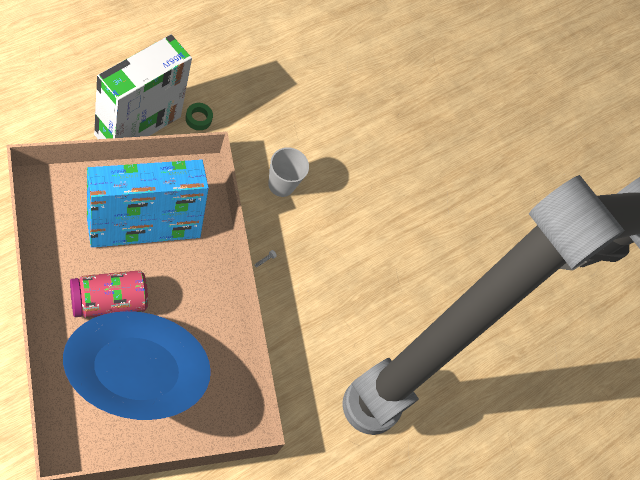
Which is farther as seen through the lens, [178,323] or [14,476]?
[178,323]

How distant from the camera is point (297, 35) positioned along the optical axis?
213.2 centimetres

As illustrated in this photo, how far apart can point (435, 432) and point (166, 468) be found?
1.609 ft

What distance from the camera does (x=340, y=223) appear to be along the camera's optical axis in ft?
6.46

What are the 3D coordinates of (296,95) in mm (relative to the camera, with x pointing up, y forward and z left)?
(295, 2069, 48)

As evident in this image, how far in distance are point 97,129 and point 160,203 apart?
0.810ft

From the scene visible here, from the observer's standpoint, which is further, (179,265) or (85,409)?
(179,265)

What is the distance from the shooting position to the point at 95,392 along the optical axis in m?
1.60

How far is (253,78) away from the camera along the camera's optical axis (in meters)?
2.06

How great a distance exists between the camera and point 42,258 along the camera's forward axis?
1803mm

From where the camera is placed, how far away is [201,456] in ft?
5.41

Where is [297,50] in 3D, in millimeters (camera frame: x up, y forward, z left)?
(396, 2116, 47)

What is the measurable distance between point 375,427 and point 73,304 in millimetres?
564

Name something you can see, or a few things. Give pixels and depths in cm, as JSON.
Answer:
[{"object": "cup", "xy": [287, 170], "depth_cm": 197.1}]

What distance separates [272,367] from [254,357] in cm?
3.7

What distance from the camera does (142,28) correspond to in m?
2.05

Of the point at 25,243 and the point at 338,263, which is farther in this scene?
the point at 338,263

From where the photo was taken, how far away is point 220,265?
6.149 feet
